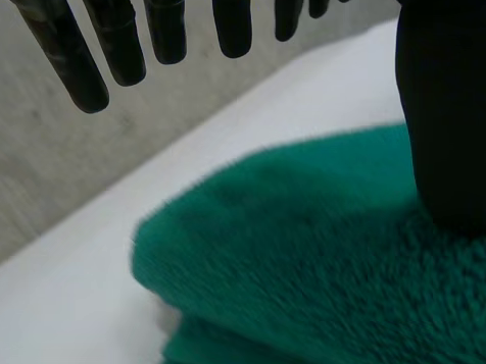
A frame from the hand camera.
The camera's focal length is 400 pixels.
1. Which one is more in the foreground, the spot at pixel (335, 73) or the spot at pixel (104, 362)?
The spot at pixel (104, 362).
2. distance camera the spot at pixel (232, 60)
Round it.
77 centimetres.
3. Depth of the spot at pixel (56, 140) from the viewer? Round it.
59 centimetres.
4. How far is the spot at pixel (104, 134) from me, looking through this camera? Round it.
63 centimetres.
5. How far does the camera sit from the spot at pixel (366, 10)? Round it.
102 centimetres.
